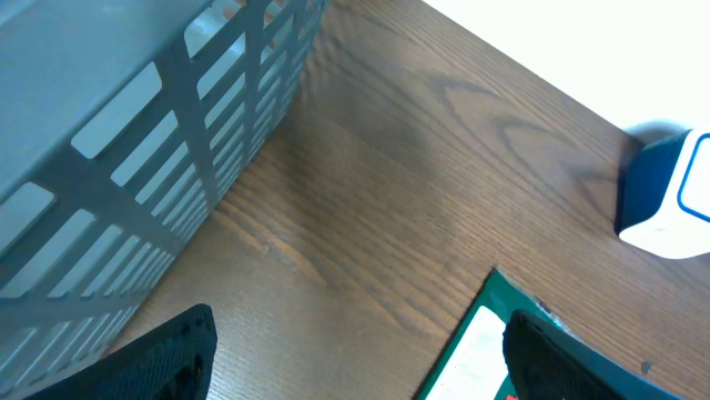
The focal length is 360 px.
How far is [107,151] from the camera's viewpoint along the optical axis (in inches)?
3.59

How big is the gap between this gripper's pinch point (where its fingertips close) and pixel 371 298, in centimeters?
23.6

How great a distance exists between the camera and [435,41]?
1.406ft

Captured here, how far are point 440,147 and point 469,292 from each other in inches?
6.04

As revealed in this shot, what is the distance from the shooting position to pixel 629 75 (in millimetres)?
403

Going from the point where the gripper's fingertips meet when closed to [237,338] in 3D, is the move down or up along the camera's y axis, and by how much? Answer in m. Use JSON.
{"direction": "down", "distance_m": 0.077}

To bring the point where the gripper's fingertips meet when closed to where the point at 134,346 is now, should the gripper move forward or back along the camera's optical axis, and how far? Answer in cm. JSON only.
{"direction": "back", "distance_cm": 2.5}

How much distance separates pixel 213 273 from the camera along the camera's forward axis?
297mm

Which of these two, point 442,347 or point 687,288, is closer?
point 442,347

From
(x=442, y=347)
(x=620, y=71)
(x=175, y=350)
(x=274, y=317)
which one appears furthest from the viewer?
(x=620, y=71)

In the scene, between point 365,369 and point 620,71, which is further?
point 620,71

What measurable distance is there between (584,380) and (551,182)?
40.1 centimetres

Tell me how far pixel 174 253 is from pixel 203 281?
0.183 ft

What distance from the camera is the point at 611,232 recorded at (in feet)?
1.369

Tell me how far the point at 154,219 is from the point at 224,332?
0.162 metres

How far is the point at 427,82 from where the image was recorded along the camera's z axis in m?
0.408

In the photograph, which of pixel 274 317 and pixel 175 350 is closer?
pixel 175 350

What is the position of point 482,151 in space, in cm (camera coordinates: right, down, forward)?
(13.9, -5.5, 40.1)

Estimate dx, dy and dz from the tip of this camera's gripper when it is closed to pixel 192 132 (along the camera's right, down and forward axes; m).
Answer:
(-0.061, -0.059, 0.040)

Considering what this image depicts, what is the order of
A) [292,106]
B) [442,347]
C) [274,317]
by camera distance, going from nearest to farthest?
[274,317], [442,347], [292,106]

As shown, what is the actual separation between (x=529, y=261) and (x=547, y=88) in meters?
0.228

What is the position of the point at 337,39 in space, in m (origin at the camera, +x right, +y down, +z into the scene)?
(-0.022, -0.177, 0.394)

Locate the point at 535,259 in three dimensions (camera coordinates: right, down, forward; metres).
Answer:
(0.188, 0.062, 0.381)

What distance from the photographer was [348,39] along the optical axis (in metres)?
0.397

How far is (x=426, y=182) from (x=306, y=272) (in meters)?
0.152

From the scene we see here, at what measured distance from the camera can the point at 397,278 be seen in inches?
13.25

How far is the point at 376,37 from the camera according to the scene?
408 millimetres
